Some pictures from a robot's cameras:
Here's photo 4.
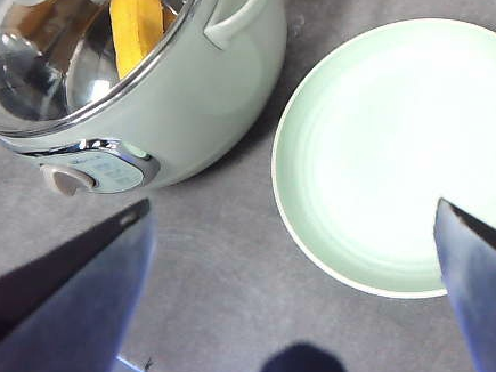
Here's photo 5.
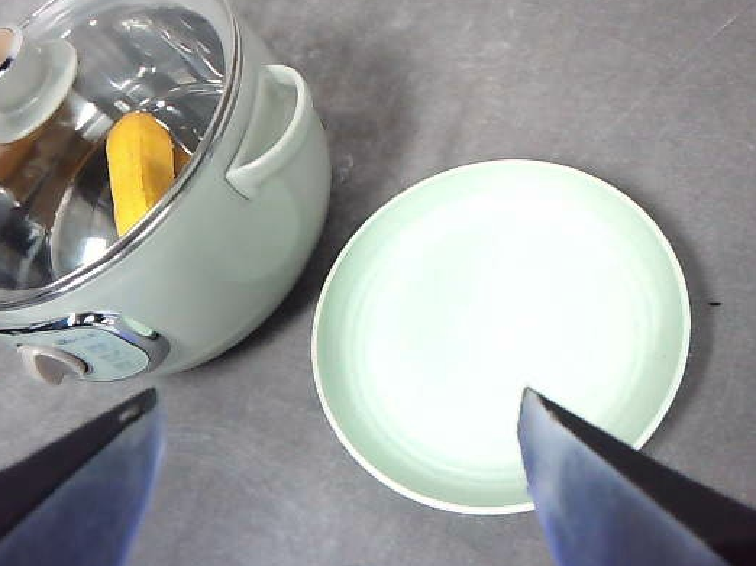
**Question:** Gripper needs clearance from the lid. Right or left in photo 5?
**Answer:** right

